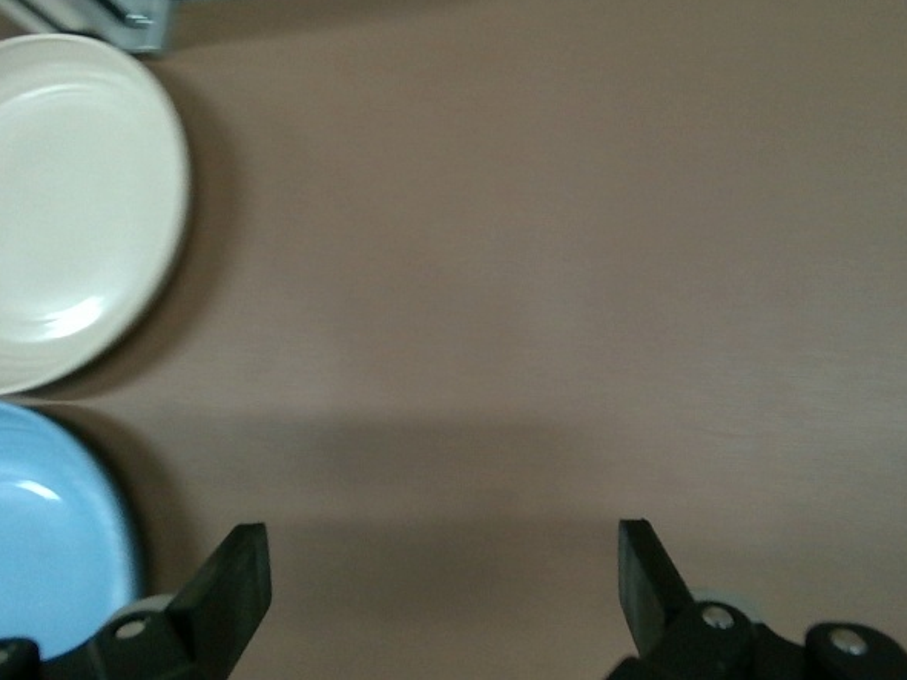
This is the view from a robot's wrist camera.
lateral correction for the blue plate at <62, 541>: left
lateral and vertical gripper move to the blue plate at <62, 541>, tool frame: 19.8cm to the left and 6.8cm down
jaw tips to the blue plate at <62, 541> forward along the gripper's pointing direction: 12.3cm
